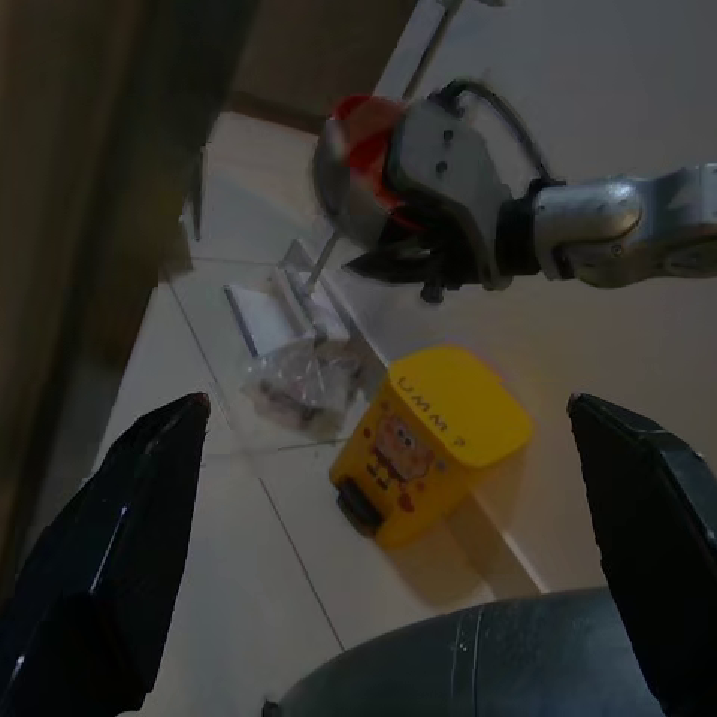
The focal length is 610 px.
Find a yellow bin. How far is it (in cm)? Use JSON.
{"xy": [441, 424], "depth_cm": 87.9}
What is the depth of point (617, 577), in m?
0.092
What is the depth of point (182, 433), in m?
0.097
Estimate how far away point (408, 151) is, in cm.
26.0
